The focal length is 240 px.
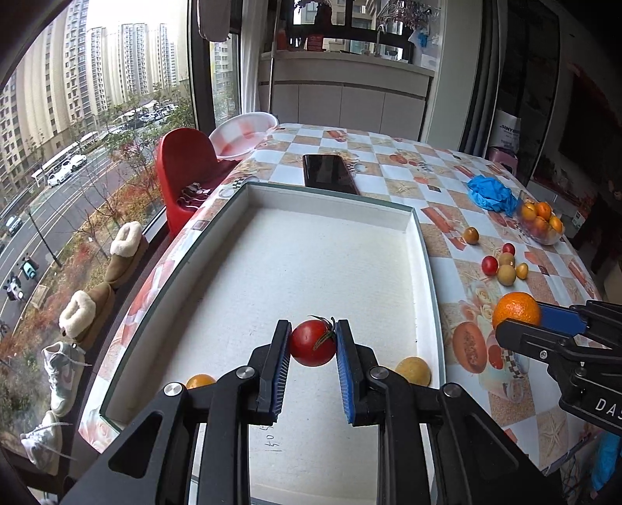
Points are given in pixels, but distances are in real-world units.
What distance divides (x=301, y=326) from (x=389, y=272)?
5.75 inches

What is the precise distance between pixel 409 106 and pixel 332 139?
1232 mm

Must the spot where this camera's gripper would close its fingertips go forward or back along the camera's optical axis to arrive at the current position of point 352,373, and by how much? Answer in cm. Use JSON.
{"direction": "back", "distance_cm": 5.1}

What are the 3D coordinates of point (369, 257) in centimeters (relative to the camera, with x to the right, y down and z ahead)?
(5.9, -0.8, 24.4)

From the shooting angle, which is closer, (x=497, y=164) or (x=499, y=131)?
(x=497, y=164)

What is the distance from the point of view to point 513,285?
22.9cm

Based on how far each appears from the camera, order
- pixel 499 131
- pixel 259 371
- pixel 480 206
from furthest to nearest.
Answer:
pixel 499 131
pixel 480 206
pixel 259 371

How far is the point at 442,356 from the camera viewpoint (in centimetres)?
13.8

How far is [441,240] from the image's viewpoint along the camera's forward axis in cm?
27.8

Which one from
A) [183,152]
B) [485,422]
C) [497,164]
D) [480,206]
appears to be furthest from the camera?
[183,152]

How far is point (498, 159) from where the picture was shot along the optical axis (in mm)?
1252

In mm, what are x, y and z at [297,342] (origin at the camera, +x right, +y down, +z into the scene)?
(-8, 36, 108)

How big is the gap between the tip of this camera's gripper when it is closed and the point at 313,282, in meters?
0.088

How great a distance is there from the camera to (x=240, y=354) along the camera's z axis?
163 mm

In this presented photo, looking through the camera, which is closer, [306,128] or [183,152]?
[306,128]

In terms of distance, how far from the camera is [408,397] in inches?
2.55

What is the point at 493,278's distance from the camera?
0.775 ft

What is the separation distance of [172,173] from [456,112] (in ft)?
5.455

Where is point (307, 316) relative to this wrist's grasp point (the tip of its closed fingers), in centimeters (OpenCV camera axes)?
(-0.5, 0.6, 6.1)

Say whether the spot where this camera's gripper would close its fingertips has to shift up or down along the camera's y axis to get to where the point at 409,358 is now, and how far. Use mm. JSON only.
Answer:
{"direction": "down", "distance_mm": 30}

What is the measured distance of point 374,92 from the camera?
125.0 centimetres

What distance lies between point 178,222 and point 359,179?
738 millimetres

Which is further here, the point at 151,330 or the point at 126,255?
the point at 126,255

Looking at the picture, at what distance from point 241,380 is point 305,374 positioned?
3.65 inches

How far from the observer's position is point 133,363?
124mm

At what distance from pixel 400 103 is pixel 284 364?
5.725ft

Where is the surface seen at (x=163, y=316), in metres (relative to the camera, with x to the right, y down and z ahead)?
(-0.119, 0.041, 0.161)
